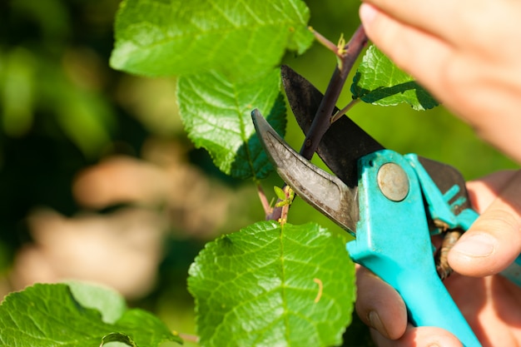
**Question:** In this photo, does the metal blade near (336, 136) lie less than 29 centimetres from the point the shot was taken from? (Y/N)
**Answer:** N

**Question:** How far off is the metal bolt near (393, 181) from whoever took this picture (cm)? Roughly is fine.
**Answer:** 39 centimetres

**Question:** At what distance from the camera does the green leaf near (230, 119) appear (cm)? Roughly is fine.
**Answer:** 41 centimetres

